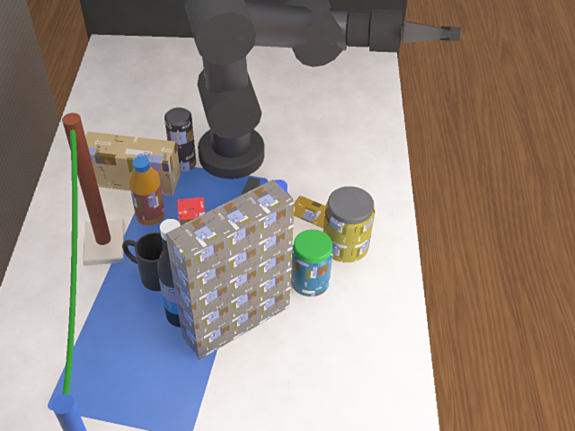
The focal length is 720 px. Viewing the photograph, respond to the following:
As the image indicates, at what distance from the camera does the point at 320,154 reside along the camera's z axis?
4.952 feet

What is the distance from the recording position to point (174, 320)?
120.7 cm

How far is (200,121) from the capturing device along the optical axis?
1.570 m

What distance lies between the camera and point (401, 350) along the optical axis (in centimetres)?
120.5

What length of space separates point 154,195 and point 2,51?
0.587 metres

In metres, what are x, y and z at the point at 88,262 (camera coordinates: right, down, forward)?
(-0.361, 0.086, 1.296)

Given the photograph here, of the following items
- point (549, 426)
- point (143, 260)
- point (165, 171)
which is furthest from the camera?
point (549, 426)

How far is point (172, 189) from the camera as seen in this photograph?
4.615 feet

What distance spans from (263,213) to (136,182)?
358mm

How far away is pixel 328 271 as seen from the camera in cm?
123.2

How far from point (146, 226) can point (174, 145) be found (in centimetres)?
16.7

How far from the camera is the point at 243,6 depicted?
4.009ft

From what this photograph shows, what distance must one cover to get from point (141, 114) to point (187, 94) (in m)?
0.118

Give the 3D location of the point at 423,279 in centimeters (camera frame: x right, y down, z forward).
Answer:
(43.1, 20.4, 229.1)

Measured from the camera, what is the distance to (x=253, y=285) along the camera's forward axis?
113.3 centimetres

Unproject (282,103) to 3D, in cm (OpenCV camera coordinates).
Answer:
(-1.1, -25.1, 161.5)

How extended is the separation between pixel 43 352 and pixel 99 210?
0.257 m

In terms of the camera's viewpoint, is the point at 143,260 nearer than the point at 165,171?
Yes

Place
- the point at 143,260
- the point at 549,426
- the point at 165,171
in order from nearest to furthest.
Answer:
the point at 143,260 < the point at 165,171 < the point at 549,426

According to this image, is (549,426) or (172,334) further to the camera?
(549,426)

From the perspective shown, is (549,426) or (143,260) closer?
(143,260)

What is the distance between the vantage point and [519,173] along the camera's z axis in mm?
2614

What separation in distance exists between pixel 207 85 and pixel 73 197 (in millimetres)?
377
